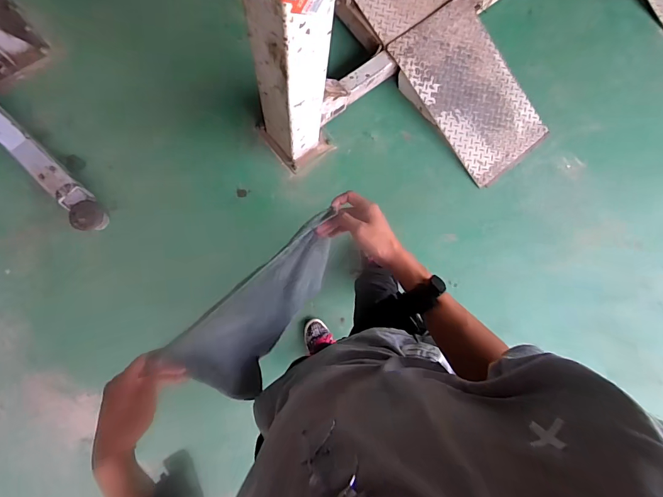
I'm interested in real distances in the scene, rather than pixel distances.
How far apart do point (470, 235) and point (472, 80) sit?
0.76m

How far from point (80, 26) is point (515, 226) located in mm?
2252

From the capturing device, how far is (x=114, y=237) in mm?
1659

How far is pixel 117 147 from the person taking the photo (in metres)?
1.69

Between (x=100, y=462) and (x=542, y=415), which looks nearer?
(x=542, y=415)

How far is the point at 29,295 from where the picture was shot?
1.52 metres

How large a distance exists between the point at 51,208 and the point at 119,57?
2.422 ft

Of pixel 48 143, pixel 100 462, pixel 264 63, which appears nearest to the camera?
pixel 100 462

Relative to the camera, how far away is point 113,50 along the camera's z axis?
66.59 inches

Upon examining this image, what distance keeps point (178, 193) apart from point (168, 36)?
0.72 m

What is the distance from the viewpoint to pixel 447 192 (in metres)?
1.81

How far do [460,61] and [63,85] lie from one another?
183.7cm

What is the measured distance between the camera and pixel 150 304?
1.68m

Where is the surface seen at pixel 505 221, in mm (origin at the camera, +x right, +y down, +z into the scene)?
(832, -130, 1765)

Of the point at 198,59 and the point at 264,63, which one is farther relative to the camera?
the point at 198,59

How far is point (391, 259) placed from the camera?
0.53 metres

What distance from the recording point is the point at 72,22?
1732 mm

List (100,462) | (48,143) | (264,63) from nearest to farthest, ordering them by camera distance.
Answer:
1. (100,462)
2. (264,63)
3. (48,143)

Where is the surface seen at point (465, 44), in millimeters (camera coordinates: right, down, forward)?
(650, -982, 1751)

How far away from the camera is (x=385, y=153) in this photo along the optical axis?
5.957 feet

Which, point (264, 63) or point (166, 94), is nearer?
point (264, 63)

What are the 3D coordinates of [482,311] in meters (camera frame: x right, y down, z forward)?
(0.732, 0.300, 1.810)

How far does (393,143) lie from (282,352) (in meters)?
1.09
